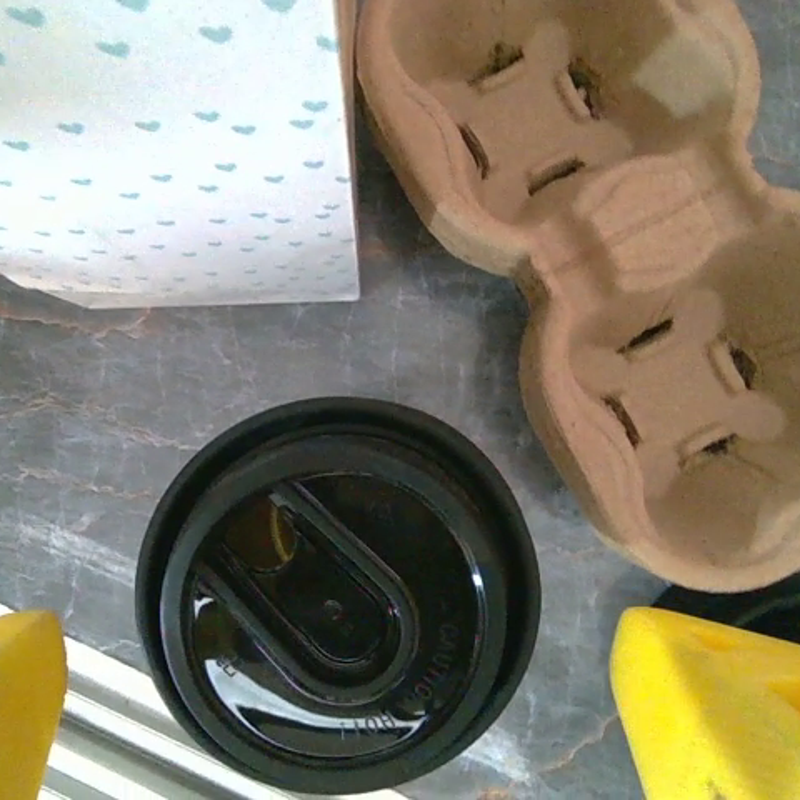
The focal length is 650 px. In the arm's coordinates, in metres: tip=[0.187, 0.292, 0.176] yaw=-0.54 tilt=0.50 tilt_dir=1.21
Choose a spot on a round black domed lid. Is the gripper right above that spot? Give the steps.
Round black domed lid: pixel (337, 579)
Spot straight below the gripper: (356, 575)
Offset right in the picture ≈ -0.004 m
Offset up in the picture ≈ -0.001 m
Picture right, in the arm's axes = (cos(yaw), sin(yaw)) = (cos(-0.54), sin(-0.54)) = (0.858, -0.514)
Picture up, in the arm's axes = (-sin(yaw), cos(yaw)) = (0.514, 0.858)
Move = offset right * picture right + offset up * picture up = -0.004 * (0.858, -0.514) + (-0.001) * (0.514, 0.858) = (-0.004, 0.001) m
Target = tip + move = (0.187, 0.292) + (-0.004, 0.001) = (0.183, 0.293) m
Distance to move = sqrt((-0.004)^2 + 0.001^2) = 0.004 m
Lined up (within 0.02 m)? 0.004 < 0.02, so yes
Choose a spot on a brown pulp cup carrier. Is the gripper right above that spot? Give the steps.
Brown pulp cup carrier: pixel (564, 137)
Spot straight below the gripper: (356, 575)
Offset right in the picture ≈ 0.067 m
Offset up in the picture ≈ 0.130 m
Picture right, in the arm's axes = (cos(yaw), sin(yaw)) = (cos(-0.54), sin(-0.54)) = (0.858, -0.514)
Picture up, in the arm's axes = (-sin(yaw), cos(yaw)) = (0.514, 0.858)
Move = offset right * picture right + offset up * picture up = 0.067 * (0.858, -0.514) + 0.130 * (0.514, 0.858) = (0.124, 0.077) m
Target = tip + move = (0.187, 0.292) + (0.124, 0.077) = (0.311, 0.369) m
Distance to move = sqrt(0.124^2 + 0.077^2) = 0.146 m
Lined up (within 0.02 m)? 0.146 >= 0.02, so no
